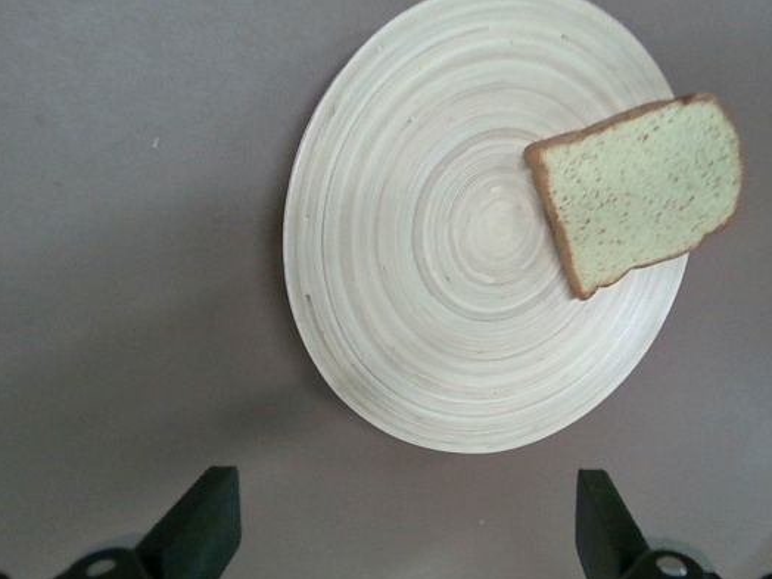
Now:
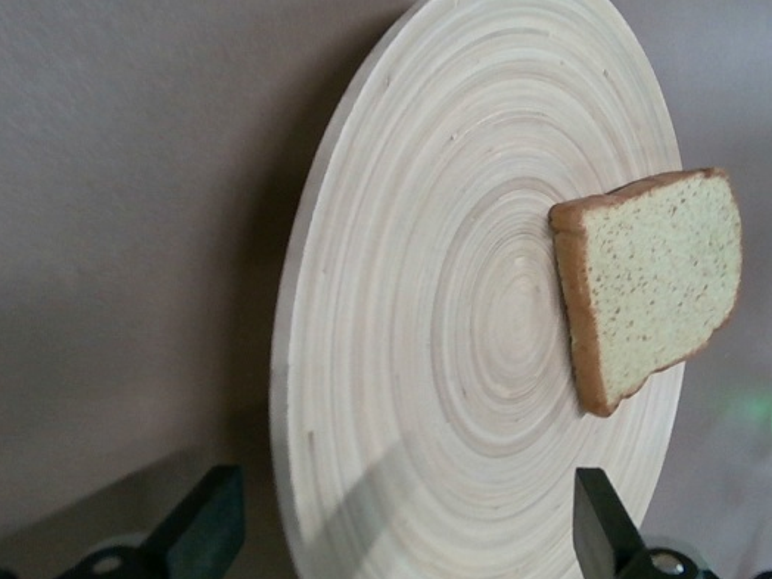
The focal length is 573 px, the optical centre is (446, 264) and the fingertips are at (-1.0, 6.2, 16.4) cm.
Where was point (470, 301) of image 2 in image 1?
[447, 220]
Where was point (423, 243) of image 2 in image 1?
[397, 189]
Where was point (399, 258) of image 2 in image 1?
[375, 200]
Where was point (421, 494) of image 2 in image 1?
[409, 336]
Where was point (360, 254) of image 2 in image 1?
[336, 203]
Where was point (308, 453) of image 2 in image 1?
[307, 305]
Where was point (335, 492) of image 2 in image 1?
[332, 327]
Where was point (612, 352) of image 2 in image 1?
[584, 253]
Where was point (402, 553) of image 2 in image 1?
[391, 365]
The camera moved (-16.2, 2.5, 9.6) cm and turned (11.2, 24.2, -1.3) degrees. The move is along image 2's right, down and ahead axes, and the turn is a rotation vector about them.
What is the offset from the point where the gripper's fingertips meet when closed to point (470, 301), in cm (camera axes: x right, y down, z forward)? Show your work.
Same point in image 1: (447, 220)
Lens distortion: small
With the camera's turn undone = (447, 220) rotated by (-11.2, -24.2, 1.3) degrees = (188, 332)
Parallax in x = 188 − 470 = -282 px
Pixels from centre = 188 − 446 = -258 px
Depth = (focal length × move right − pixels from centre × move ahead) ÷ parallax = (573 × (-16.2) − (-258) × 9.6) ÷ (-282) = (-9282.6 − (-2476.8)) ÷ (-282) = -6805.8 ÷ (-282) = 24.1 cm
Right of the camera = (x − centre x) × depth ÷ focal length = (470 − 446) × 24.1 ÷ 573 = 1.0 cm
Down from the camera = (y − centre y) × depth ÷ focal length = (301 − 264) × 24.1 ÷ 573 = 1.6 cm
From the fingertips = (right, down, depth) − fingertips = (1.0, 1.6, 24.1) − (-1.0, 6.2, 16.4) = (2.0, -4.6, 7.7) cm
Between the fingers? no
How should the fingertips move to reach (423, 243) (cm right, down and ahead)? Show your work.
Same point in image 1: (397, 189)
Lens distortion: small
With the camera's turn undone = (397, 189) rotated by (-11.2, -24.2, 1.3) degrees = (129, 296)
Parallax in x = 129 − 423 = -294 px
Pixels from centre = 129 − 446 = -317 px
Depth = (focal length × move right − pixels from centre × move ahead) ÷ parallax = (573 × (-16.2) − (-317) × 9.6) ÷ (-294) = (-9282.6 − (-3043.2)) ÷ (-294) = -6239.4 ÷ (-294) = 21.2 cm
Right of the camera = (x − centre x) × depth ÷ focal length = (423 − 446) × 21.2 ÷ 573 = -0.9 cm
Down from the camera = (y − centre y) × depth ÷ focal length = (243 − 264) × 21.2 ÷ 573 = -0.8 cm
From the fingertips = (right, down, depth) − fingertips = (-0.9, -0.8, 21.2) − (-1.0, 6.2, 16.4) = (0.1, -7.0, 4.8) cm
Between the fingers? no
